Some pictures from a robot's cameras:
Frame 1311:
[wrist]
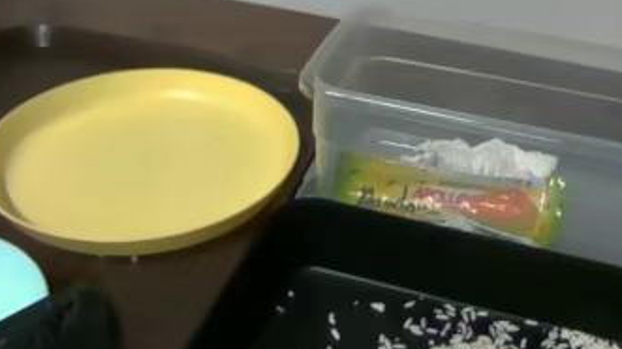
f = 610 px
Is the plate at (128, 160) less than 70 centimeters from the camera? yes
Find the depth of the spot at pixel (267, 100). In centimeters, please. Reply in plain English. Approximately 43.9 centimeters.
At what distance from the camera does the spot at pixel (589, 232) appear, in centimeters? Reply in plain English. Around 32.4 centimeters.
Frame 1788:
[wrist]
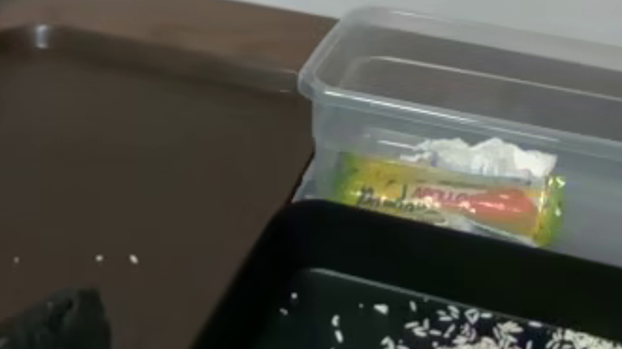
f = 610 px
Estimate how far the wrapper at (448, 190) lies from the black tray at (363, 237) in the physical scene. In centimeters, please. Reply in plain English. 6.2 centimeters or so.
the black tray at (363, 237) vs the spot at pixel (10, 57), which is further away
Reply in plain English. My answer is the spot at pixel (10, 57).
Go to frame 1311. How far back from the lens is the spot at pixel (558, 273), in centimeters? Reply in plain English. It's 29.4 centimeters away.
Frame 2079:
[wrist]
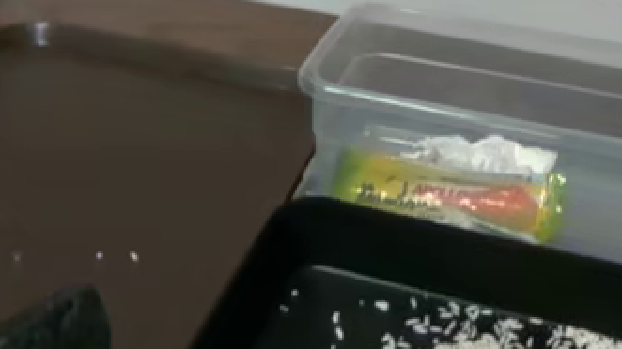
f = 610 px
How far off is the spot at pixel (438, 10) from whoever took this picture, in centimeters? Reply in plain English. I'd say 58.3 centimeters.
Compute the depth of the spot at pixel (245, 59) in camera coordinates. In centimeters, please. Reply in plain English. About 51.9 centimeters from the camera.
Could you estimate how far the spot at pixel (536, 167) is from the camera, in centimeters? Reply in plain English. Its depth is about 31.0 centimeters.
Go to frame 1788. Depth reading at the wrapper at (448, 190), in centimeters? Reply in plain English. I'd estimate 34.6 centimeters.
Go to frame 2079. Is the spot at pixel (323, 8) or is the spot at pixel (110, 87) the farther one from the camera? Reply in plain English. The spot at pixel (323, 8), by depth.
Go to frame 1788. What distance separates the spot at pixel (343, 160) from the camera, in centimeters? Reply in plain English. Close to 35.4 centimeters.
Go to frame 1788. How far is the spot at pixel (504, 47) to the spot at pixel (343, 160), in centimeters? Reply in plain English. It's about 12.8 centimeters.
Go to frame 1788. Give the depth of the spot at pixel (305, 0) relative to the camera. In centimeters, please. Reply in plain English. The spot at pixel (305, 0) sits about 62.6 centimeters away.
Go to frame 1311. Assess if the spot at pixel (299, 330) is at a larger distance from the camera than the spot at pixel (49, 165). no
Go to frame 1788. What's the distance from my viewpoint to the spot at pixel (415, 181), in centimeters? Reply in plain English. 35.1 centimeters.
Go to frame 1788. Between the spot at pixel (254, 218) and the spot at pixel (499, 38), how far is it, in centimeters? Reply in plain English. ~18.9 centimeters
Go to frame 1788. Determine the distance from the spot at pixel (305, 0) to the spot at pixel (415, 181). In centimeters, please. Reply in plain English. Around 33.7 centimeters.
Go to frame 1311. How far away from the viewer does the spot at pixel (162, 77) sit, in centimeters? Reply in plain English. Close to 46.5 centimeters.
